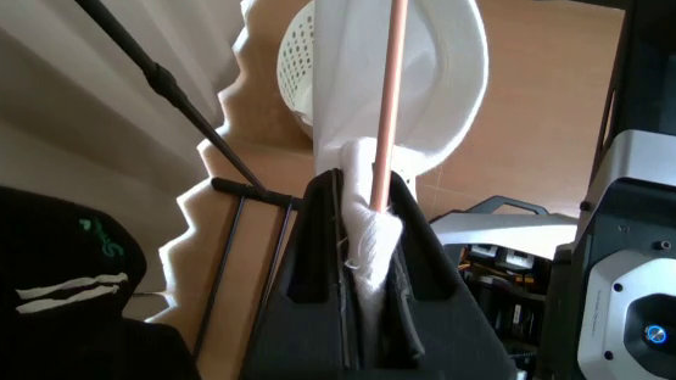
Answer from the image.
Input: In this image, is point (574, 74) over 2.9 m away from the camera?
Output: No.
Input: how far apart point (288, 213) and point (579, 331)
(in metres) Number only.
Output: 1.01
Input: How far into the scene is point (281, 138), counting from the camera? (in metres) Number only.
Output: 1.34
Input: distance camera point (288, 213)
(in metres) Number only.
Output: 1.31
